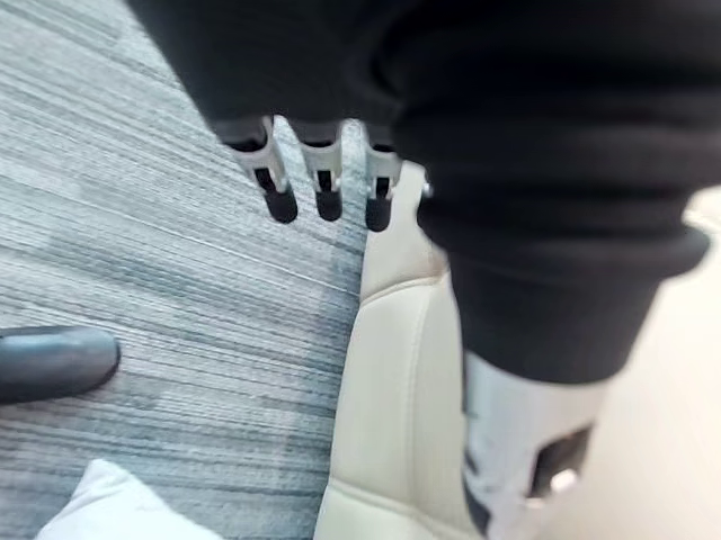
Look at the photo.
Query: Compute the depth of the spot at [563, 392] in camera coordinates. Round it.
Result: 6cm
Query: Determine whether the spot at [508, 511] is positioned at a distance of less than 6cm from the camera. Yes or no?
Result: No
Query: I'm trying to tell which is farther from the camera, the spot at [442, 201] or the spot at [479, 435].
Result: The spot at [479, 435]
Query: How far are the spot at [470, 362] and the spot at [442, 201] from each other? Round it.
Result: 3cm
